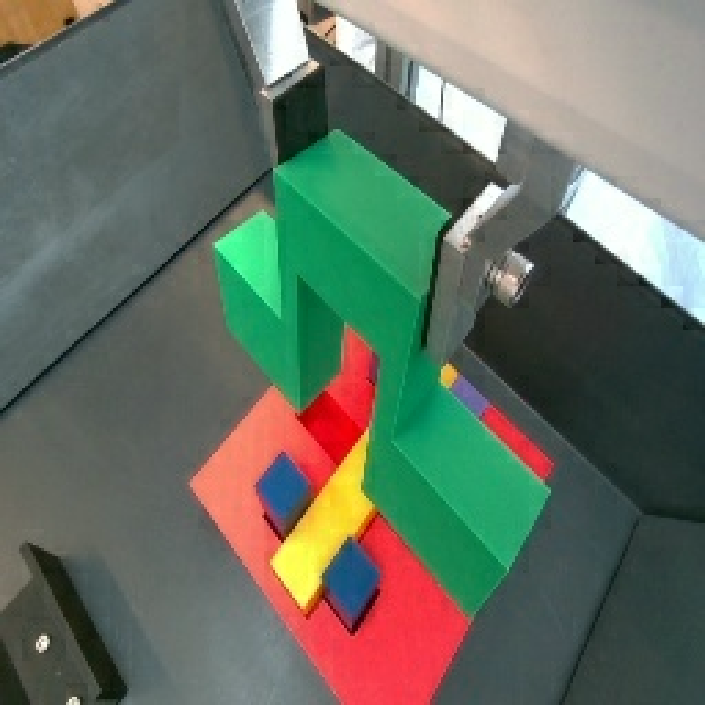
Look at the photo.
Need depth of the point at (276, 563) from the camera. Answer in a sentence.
The point at (276, 563) sits 12.8 in from the camera.
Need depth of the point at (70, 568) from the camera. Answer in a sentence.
The point at (70, 568) sits 15.7 in from the camera.
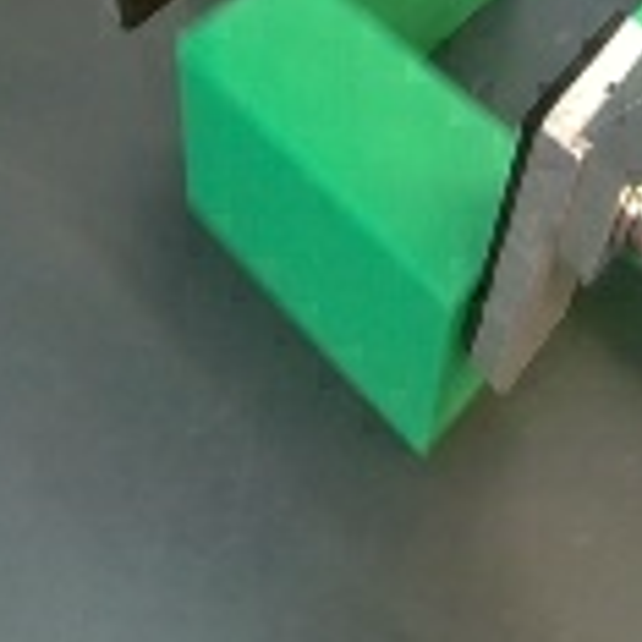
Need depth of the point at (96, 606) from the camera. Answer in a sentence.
The point at (96, 606) sits 5.1 in from the camera.
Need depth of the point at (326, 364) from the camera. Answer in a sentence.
The point at (326, 364) sits 6.0 in from the camera.
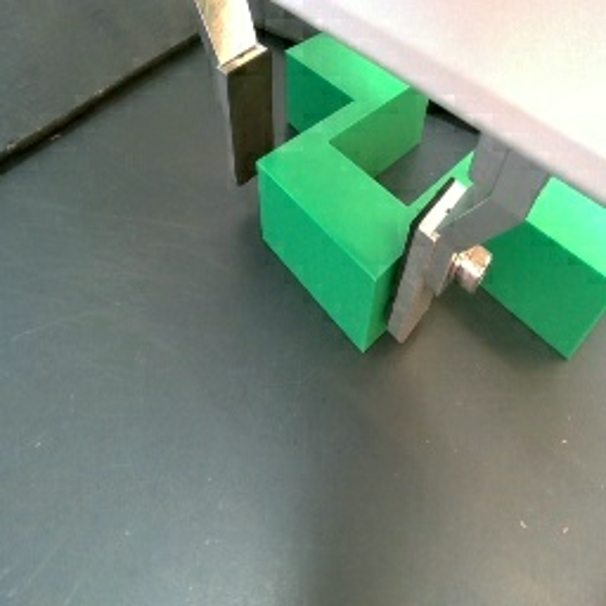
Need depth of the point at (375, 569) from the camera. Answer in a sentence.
The point at (375, 569) sits 4.0 in from the camera.
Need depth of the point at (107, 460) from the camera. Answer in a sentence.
The point at (107, 460) sits 4.6 in from the camera.
